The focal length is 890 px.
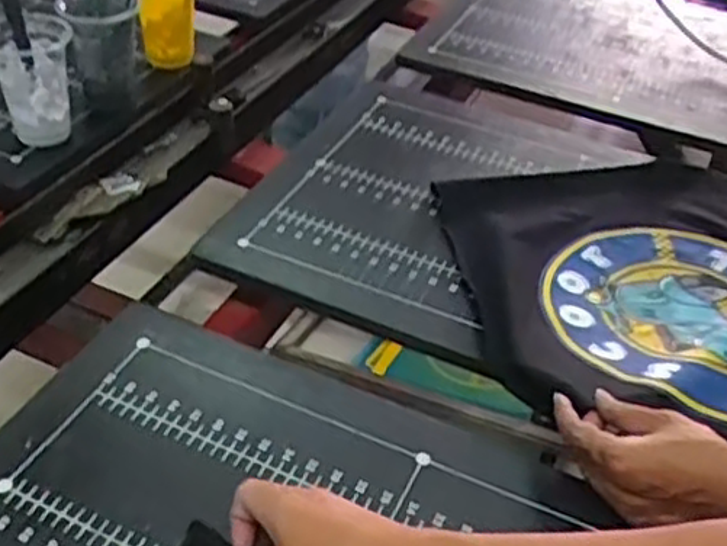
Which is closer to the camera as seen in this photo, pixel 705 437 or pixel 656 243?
pixel 705 437

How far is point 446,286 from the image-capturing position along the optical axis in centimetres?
79.6

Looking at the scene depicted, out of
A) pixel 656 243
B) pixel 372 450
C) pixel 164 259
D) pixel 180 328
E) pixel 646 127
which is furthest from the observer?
pixel 164 259

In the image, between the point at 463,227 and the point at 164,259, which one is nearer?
the point at 463,227

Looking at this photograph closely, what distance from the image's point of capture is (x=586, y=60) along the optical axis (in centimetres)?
112.3

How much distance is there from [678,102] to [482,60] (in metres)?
0.254

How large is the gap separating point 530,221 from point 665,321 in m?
0.165

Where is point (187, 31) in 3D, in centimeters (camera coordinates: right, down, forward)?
(-20.8, -28.6, 105.4)

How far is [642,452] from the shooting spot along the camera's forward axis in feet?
1.920

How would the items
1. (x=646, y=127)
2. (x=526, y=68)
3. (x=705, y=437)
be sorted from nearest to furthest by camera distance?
(x=705, y=437)
(x=646, y=127)
(x=526, y=68)

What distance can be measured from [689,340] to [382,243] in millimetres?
288

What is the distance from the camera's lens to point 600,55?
3.748 feet

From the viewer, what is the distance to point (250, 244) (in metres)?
0.831

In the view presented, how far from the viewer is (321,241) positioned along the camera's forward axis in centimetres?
85.2

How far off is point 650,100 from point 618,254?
302mm

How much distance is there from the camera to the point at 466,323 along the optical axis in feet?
2.504

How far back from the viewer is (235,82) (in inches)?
40.78

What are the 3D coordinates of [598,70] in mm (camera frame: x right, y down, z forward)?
(294, -254, 1110)

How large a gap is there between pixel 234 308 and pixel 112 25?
1.105 ft

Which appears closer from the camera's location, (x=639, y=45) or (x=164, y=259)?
(x=639, y=45)

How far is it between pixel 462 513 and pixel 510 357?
13.6 centimetres

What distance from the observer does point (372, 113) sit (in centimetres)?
101.8

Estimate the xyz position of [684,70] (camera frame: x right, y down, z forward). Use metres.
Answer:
(0.390, -0.246, 1.078)
